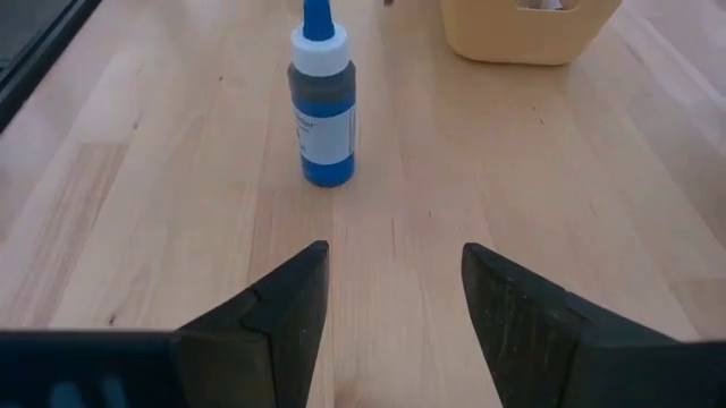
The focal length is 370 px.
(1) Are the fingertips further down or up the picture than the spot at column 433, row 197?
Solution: Down.
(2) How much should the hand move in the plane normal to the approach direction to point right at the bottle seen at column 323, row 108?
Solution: Left: 1.2 inches / up: 1.4 inches.
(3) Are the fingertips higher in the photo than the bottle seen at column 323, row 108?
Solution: No.
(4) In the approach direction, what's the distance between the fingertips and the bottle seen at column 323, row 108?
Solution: About 3.9 inches.
